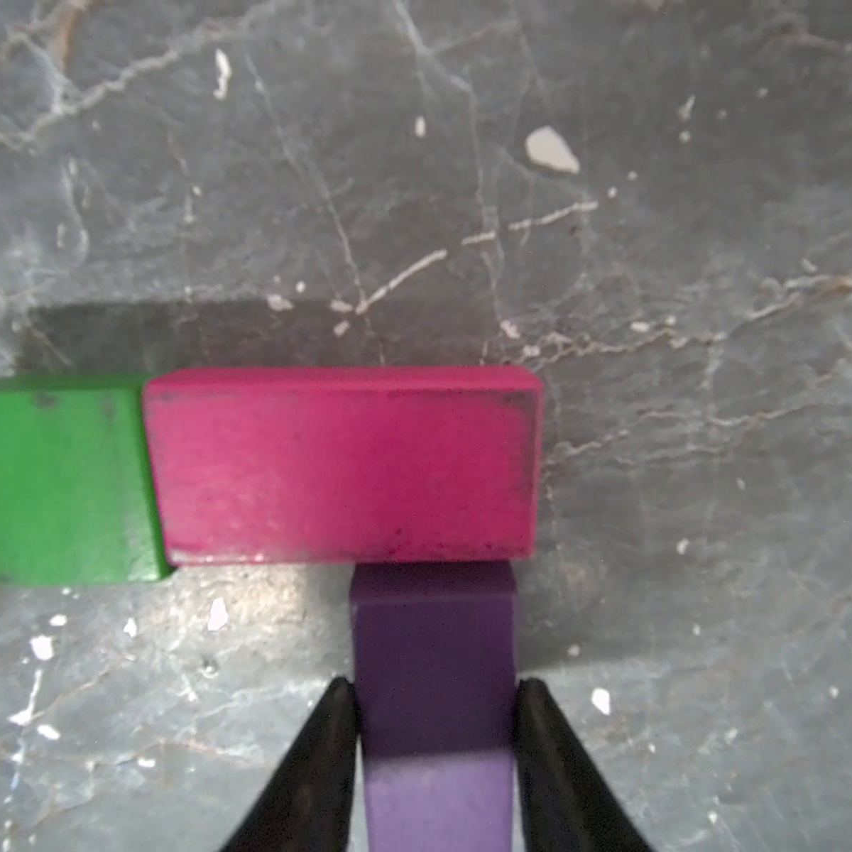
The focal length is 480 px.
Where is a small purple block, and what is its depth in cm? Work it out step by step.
Pixel: (433, 616)
Edge pixels: (360, 707), (513, 706)
Size in pixels = √((513 - 360)² + (707 - 706)²) = 153 px
Physical size ≈ 2.7 cm
Distance = focal length × physical size / size in pixels = 480 × 2.7 / 153 = 8.5 cm
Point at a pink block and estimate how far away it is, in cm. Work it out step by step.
Pixel: (366, 463)
Edge pixels: (152, 467), (539, 461)
Size in pixels = √((539 - 152)² + (467 - 461)²) = 387 px
Physical size ≈ 5.9 cm
Distance = focal length × physical size / size in pixels = 480 × 5.9 / 387 = 7.3 cm
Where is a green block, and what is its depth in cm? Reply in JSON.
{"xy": [45, 436], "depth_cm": 7.1}
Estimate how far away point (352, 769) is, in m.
0.086
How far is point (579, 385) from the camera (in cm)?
8.8
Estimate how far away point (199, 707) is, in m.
0.102
